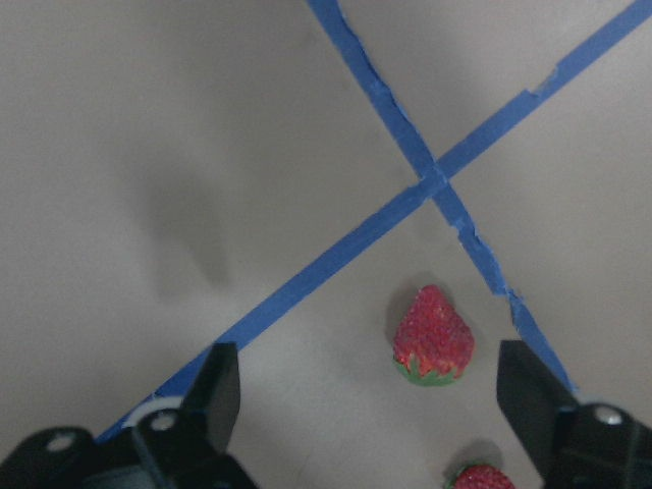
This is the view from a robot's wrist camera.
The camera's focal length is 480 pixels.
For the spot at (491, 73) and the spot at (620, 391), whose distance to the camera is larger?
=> The spot at (620, 391).
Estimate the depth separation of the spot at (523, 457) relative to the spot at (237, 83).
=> 6.6 centimetres.
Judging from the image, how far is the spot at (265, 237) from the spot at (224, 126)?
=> 4.3 centimetres.
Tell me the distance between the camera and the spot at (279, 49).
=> 16.8 centimetres.
